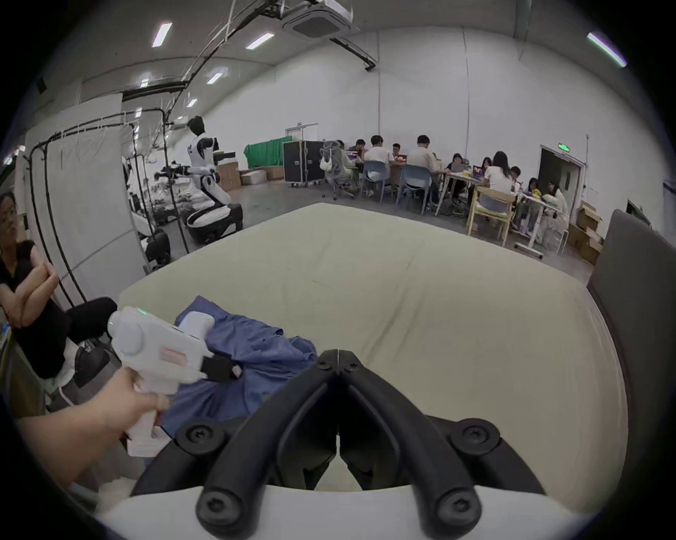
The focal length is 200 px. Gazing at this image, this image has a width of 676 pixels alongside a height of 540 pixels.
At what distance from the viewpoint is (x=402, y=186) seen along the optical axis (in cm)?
283.1

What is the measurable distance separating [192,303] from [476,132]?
6087 mm

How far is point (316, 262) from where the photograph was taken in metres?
0.730

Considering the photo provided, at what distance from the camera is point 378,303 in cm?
53.6

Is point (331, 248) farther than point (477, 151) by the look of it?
No

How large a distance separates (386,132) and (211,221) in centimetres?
531.0

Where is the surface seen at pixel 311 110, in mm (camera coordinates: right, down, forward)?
(-962, -5740, 5683)

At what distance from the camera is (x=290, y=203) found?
361.3cm

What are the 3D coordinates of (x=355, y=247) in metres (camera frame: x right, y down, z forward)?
(0.075, -0.097, 0.834)

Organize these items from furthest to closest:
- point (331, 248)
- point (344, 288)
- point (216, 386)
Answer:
1. point (331, 248)
2. point (344, 288)
3. point (216, 386)

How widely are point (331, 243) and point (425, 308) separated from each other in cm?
49.5

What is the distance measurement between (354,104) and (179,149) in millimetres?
6882

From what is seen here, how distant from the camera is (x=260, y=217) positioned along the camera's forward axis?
2991mm

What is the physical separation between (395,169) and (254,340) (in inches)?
141.09

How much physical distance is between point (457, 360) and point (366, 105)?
6.753 metres

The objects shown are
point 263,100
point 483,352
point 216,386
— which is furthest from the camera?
point 263,100

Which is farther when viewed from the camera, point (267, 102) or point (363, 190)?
point (267, 102)

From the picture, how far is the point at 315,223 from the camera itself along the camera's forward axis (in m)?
1.105

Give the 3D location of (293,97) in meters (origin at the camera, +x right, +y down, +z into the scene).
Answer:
(-1.688, -6.651, 5.676)

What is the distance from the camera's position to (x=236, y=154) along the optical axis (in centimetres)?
766.6

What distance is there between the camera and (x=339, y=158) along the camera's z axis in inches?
130.08

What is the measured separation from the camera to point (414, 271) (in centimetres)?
67.7

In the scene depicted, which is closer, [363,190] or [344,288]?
[344,288]
